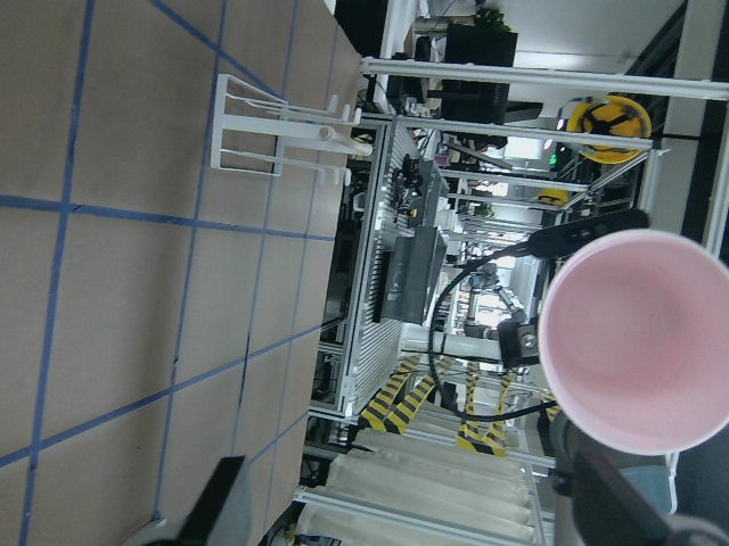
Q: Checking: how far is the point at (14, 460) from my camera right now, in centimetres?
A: about 50.3cm
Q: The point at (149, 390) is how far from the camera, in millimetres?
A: about 709mm
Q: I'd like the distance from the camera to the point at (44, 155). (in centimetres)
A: about 48.3cm
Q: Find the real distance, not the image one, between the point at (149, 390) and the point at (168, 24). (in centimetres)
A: about 46.3cm
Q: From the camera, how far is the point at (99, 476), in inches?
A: about 24.9in
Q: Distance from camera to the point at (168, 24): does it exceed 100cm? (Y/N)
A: N
